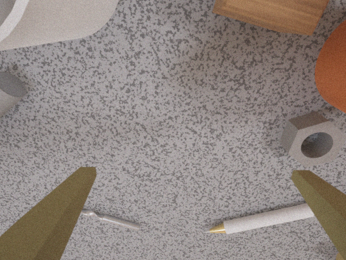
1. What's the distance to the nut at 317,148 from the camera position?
Roughly 159 millimeters from the viewpoint.
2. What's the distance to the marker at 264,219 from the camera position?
Roughly 192 millimeters from the viewpoint.
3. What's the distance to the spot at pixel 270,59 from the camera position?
Roughly 142 millimeters from the viewpoint.
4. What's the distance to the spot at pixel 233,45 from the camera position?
Roughly 139 millimeters from the viewpoint.
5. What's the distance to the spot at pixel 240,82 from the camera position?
Roughly 149 millimeters from the viewpoint.
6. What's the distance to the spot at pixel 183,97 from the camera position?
Roughly 157 millimeters from the viewpoint.
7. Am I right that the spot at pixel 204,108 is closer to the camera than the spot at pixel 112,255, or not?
yes
